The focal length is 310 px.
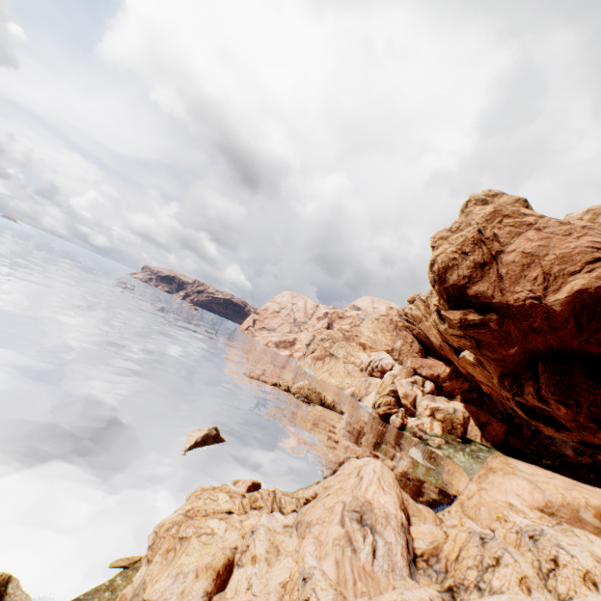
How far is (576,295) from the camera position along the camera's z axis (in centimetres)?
2815

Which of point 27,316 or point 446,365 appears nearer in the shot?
point 27,316

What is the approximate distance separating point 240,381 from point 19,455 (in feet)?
98.4

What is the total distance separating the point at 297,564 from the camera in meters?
7.63

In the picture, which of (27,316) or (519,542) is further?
(27,316)

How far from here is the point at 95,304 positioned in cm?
5198

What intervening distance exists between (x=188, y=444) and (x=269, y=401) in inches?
774

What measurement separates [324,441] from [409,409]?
3818cm

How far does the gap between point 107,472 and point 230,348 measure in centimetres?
5572

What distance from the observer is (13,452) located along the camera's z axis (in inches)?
490

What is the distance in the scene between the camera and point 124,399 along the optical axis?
2148 centimetres

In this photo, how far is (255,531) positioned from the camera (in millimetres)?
8844

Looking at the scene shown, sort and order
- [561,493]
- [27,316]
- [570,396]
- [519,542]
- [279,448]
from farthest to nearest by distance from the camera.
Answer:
[570,396] → [27,316] → [279,448] → [561,493] → [519,542]

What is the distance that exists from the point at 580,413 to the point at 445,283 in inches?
751

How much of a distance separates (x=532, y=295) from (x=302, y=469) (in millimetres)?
27453

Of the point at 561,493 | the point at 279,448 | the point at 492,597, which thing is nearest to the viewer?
the point at 492,597

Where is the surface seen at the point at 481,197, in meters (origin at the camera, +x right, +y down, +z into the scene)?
(28.21, -16.01, 48.16)

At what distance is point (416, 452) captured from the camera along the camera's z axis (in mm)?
41871

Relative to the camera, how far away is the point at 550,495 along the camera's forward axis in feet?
28.9

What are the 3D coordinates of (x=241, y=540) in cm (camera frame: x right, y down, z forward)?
(-177, 720, 925)

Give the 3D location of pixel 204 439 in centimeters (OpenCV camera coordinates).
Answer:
(-621, 895, 1983)

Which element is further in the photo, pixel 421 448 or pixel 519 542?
pixel 421 448

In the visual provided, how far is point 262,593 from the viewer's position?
7179 mm
